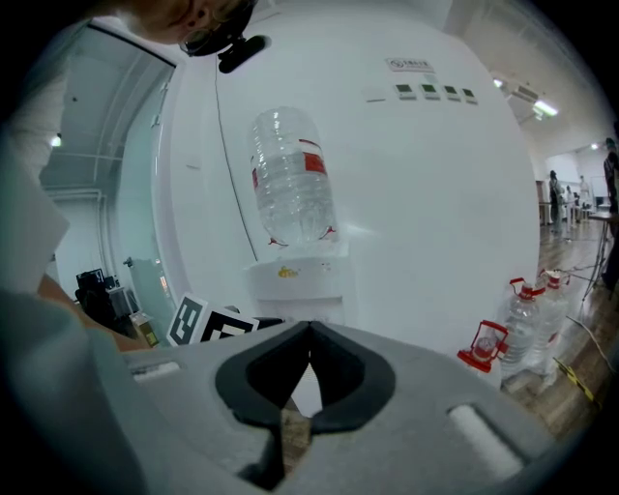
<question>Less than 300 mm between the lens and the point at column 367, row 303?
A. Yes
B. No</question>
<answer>B. No</answer>
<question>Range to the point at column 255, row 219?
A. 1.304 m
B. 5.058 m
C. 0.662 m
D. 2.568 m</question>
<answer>C. 0.662 m</answer>
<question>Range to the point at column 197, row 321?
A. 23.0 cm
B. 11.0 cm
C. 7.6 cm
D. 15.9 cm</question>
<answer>B. 11.0 cm</answer>
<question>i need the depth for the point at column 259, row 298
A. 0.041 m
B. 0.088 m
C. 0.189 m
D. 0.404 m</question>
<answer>D. 0.404 m</answer>
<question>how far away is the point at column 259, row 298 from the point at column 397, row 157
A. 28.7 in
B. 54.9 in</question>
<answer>A. 28.7 in</answer>
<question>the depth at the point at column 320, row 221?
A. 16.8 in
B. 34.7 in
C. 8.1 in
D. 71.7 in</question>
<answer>A. 16.8 in</answer>
